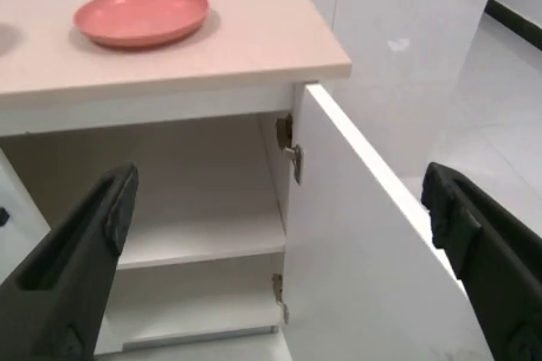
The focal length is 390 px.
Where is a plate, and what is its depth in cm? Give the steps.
Position in the image: (141, 15)
Opposite edges: (73, 18), (206, 18)
Span in pixels = 206 - 73 = 133 px
Actual span ≈ 16.7 cm
Depth = focal length * actual span / span in pixels = 390 * 16.7 / 133 = 49.0 cm
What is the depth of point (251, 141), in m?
0.857
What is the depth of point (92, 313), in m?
0.092
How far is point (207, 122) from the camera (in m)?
0.903
